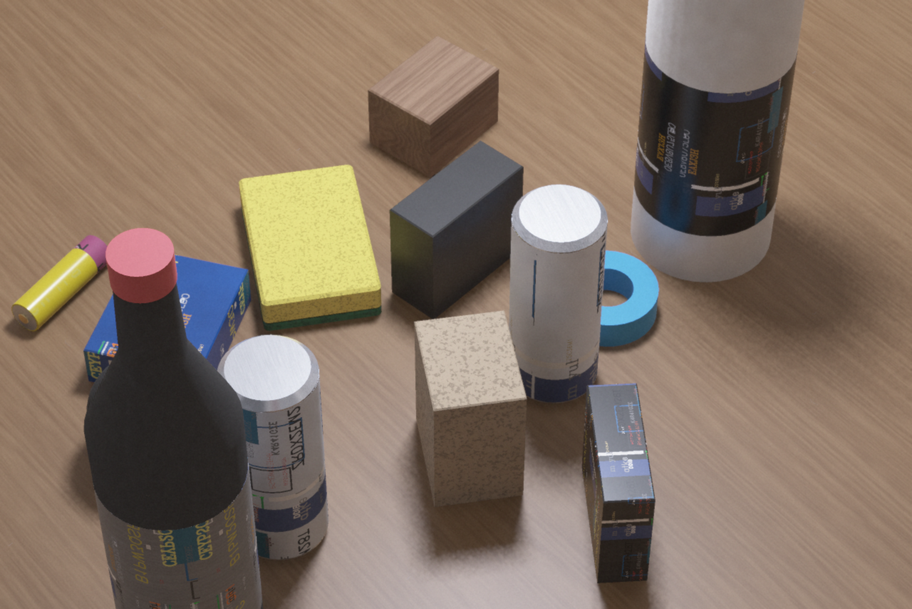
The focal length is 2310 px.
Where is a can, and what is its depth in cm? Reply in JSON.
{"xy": [557, 290], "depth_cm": 127.9}
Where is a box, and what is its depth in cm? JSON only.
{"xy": [469, 408], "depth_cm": 124.4}
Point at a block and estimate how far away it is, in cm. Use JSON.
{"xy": [433, 105], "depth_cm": 146.1}
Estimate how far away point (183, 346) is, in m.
1.056
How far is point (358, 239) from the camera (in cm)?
141.1
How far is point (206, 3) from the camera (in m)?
1.605
